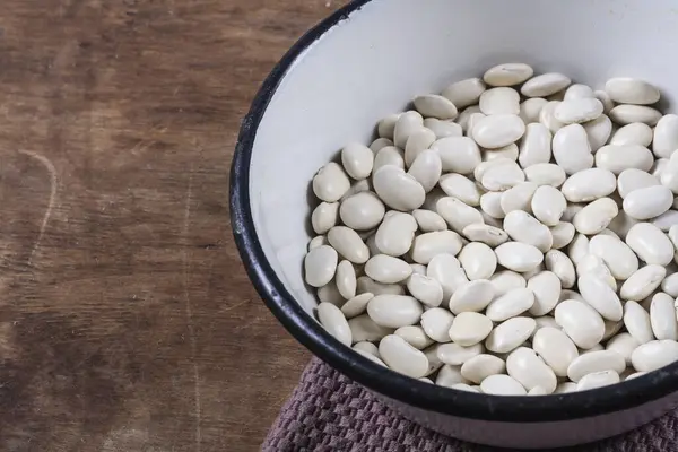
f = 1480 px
Q: How long is the white bean @ (589, 185) physically? [inches]
A: 0.7 inches.
Q: Ignore everything else; how wide is the white bean @ (589, 185)? [inches]
A: 0.4 inches.
